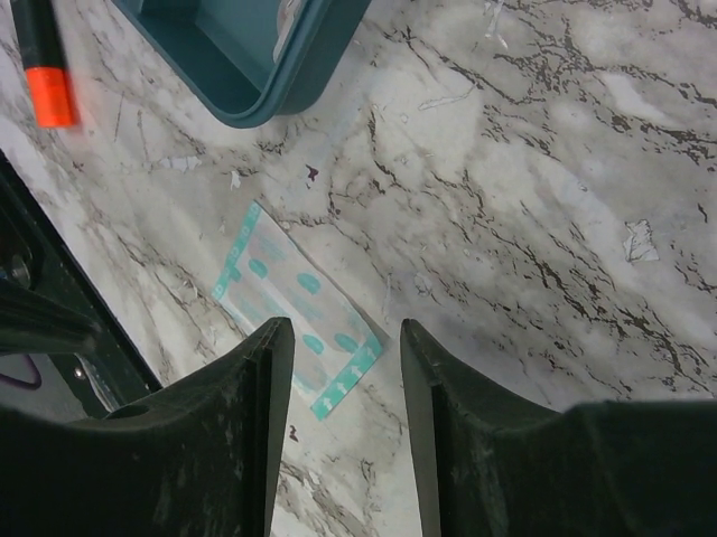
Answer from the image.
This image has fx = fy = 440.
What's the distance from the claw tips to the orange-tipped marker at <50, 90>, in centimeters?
Close to 24.0 centimeters.
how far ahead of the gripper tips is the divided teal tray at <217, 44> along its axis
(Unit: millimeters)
109 millimeters.
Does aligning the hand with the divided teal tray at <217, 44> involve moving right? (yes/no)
no
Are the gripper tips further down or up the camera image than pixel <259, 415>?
The gripper tips are further up in the camera image.
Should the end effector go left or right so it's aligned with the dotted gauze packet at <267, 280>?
Left, as far as I can tell.
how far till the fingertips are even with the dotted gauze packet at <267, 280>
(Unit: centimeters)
Estimated 5.0 centimeters.
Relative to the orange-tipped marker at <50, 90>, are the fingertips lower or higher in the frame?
In the frame, the fingertips appear lower than the orange-tipped marker at <50, 90>.
